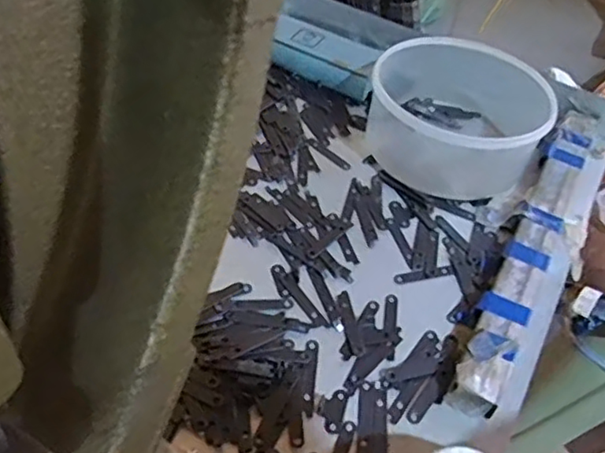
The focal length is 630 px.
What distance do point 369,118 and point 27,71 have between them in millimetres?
486

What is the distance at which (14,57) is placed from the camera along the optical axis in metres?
0.102

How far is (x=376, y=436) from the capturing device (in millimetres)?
378

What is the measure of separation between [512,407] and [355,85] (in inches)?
12.89

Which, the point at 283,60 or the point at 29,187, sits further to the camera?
the point at 283,60

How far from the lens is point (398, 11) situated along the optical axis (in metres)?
1.814

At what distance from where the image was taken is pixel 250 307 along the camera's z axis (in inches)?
16.87

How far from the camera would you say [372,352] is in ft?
1.358

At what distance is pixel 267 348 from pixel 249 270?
68 mm

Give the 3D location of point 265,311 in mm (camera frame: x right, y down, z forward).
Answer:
(-26, 58, 427)

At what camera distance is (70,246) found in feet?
0.437

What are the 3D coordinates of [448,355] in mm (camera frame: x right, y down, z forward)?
(96, 85, 415)

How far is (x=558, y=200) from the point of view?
1.659 ft

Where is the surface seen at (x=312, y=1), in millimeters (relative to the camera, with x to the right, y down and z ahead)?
(11, -241, 673)

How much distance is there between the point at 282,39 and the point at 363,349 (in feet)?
1.107

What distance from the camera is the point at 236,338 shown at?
1.333 ft

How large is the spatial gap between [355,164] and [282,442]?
0.257 metres

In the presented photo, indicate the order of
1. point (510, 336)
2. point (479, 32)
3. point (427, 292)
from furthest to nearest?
point (479, 32), point (427, 292), point (510, 336)

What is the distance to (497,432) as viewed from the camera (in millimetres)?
392

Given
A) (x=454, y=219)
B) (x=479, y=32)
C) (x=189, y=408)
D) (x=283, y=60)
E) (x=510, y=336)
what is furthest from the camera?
(x=479, y=32)

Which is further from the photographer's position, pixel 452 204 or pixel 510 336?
pixel 452 204

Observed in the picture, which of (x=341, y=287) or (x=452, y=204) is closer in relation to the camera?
(x=341, y=287)

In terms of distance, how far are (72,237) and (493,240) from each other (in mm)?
417
